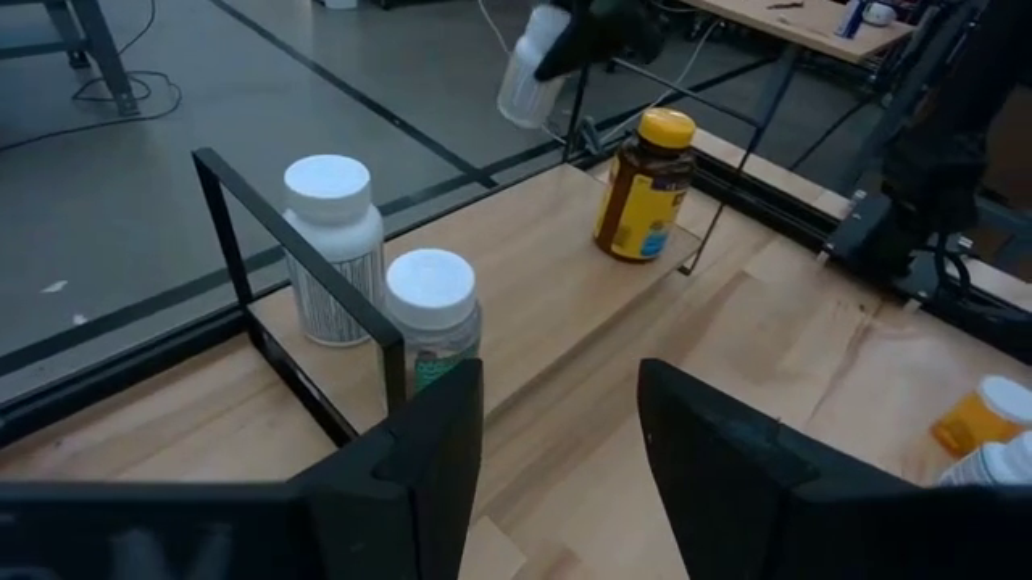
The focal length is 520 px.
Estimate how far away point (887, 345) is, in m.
0.56
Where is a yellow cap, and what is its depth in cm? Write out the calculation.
Location: (665, 128)
Opposite edges: (642, 120), (693, 137)
Span in the image = sqrt((693 - 642)^2 + (137 - 120)^2) = 54 px
Real span ≈ 4.4 cm
Depth = focal length * real span / span in the image = 520 * 4.4 / 54 = 42.4 cm
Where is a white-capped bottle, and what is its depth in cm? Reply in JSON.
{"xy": [528, 97], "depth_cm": 47.0}
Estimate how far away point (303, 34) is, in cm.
337.1
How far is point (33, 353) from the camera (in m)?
1.40
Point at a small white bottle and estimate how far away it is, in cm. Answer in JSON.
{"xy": [331, 215], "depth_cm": 32.1}
